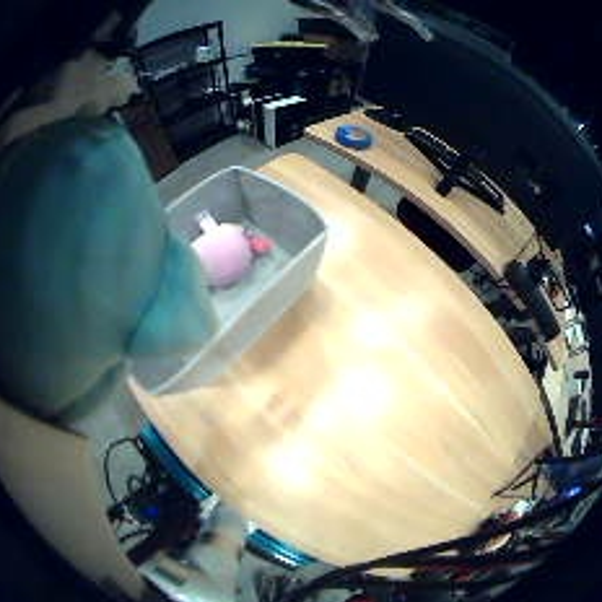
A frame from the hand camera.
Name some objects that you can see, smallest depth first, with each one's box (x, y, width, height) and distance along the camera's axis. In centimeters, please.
gray plastic bin: [132, 166, 195, 228]; 23.4 cm
pink plush toy: [192, 213, 80, 75]; 32.3 cm
blue tape roll: [335, 125, 39, 25]; 47.7 cm

